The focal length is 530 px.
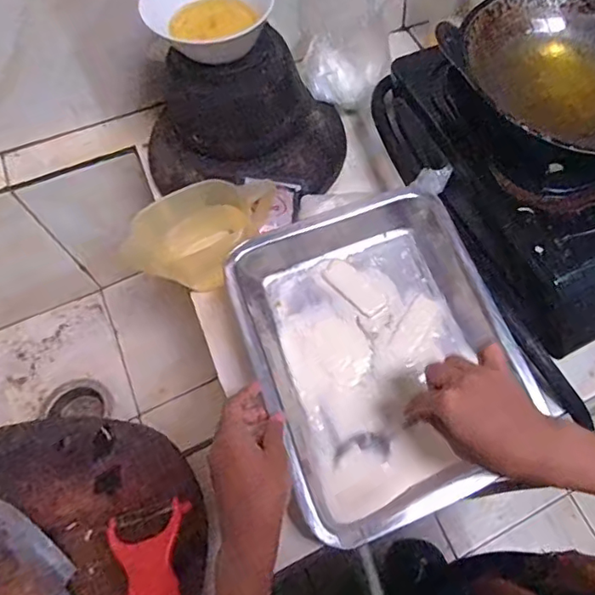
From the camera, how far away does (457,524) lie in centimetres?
118.8

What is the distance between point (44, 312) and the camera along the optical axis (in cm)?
94.7

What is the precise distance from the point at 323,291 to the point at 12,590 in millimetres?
360

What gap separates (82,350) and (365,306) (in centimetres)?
55.0

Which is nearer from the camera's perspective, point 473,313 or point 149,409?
point 473,313

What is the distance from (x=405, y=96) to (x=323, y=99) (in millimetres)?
123

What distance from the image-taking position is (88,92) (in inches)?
27.33

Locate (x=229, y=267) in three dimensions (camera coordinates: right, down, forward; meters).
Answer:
(-0.065, -0.032, 0.546)

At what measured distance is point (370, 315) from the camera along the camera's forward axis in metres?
0.563

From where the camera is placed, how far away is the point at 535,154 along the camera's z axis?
19.46 inches

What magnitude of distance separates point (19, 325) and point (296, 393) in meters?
0.611

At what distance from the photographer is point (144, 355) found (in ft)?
2.967

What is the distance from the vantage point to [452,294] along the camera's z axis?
557 millimetres

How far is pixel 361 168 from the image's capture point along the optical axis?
0.676 metres

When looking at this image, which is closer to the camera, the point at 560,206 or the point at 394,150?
the point at 560,206

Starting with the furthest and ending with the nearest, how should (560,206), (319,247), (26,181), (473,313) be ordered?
(26,181), (319,247), (473,313), (560,206)

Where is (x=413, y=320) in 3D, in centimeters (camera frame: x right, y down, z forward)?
(12.4, 2.4, 55.7)

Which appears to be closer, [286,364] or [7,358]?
[286,364]

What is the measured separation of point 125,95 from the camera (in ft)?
2.319

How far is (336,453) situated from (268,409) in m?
0.079

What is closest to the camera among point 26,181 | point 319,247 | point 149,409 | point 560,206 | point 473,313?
point 560,206

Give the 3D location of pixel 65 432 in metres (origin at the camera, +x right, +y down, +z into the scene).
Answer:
(-0.208, 0.121, 0.540)

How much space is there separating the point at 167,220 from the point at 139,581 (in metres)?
0.335
